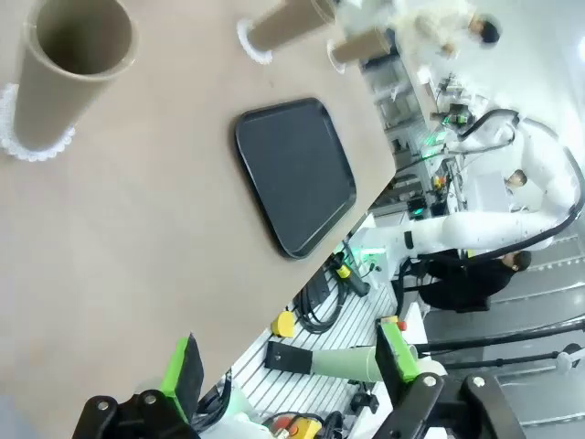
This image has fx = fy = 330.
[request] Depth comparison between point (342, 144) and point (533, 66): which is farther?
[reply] point (533, 66)
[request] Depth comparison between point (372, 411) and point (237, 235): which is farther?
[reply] point (372, 411)
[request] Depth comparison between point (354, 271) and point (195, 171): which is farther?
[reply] point (354, 271)
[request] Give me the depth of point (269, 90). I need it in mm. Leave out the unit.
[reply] 590
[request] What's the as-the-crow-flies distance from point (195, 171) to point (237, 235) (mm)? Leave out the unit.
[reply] 109
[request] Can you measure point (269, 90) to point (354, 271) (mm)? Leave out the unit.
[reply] 565
